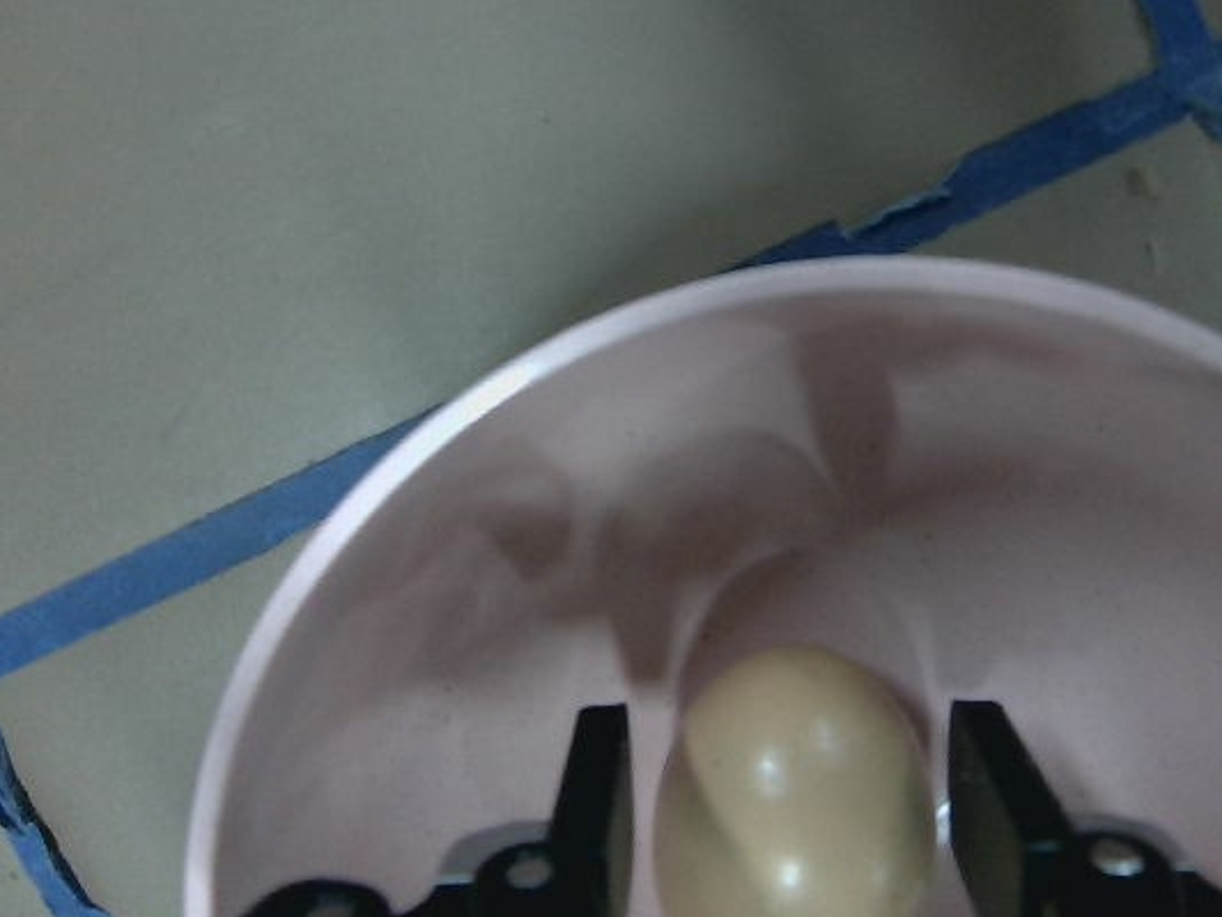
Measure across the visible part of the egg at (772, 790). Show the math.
Actual size ≈ 4.0 cm
Endpoints: (660, 790), (929, 790)
Size in pixels = 929 − 660 = 269 px
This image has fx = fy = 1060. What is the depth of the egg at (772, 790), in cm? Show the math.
Depth = focal length × actual size / size in pixels = 1060 × 4.0 / 269 = 15.8 cm
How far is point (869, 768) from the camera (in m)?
0.148
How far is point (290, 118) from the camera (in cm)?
17.0
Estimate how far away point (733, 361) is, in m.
0.142
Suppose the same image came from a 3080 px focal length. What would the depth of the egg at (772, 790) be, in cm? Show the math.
Depth = focal length × actual size / size in pixels = 3080 × 4.0 / 269 = 45.8 cm
